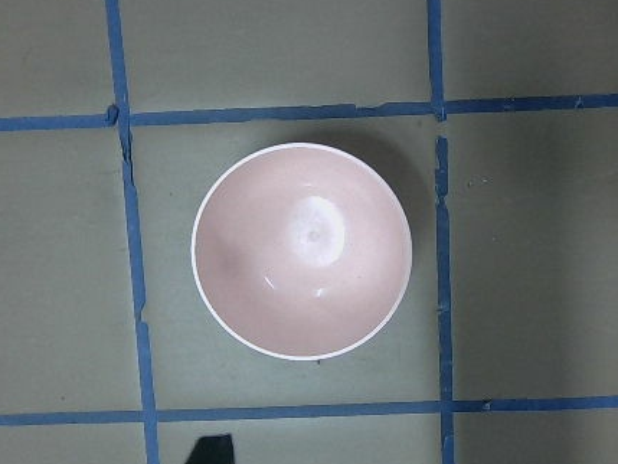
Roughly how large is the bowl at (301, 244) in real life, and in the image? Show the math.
Real size ≈ 15.4 cm
Edges: (192, 251), (411, 251)
Apparent size = 411 - 192 = 219 px
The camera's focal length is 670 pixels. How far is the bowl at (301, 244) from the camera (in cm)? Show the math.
Depth = focal length × real size / apparent size = 670 × 15.4 / 219 = 47.1 cm
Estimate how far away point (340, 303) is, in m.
0.508
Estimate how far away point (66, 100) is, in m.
0.505
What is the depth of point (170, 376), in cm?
53.5
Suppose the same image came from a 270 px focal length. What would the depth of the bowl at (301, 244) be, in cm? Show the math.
Depth = focal length × real size / apparent size = 270 × 15.4 / 219 = 19.0 cm
